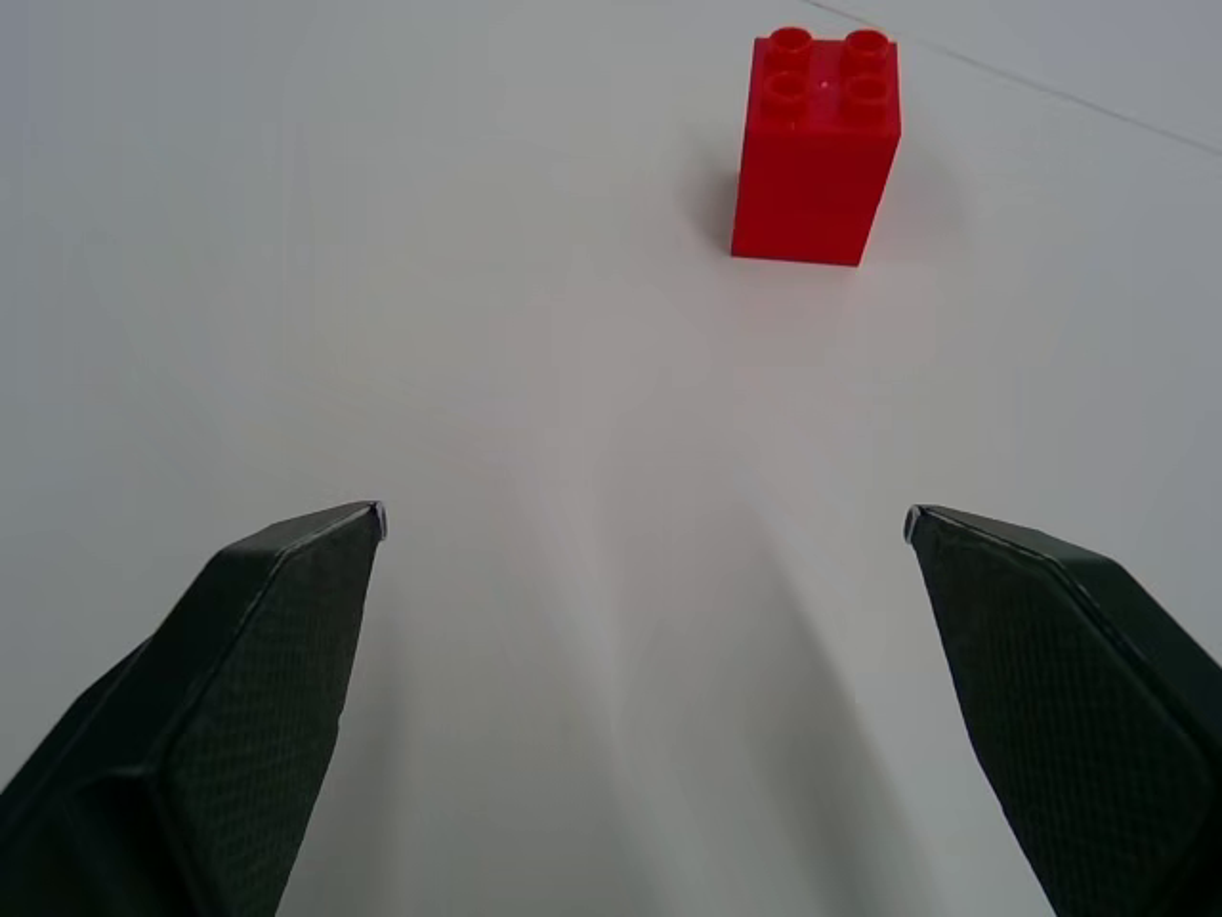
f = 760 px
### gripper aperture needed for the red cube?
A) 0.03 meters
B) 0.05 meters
A

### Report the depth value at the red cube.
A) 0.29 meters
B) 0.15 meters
B

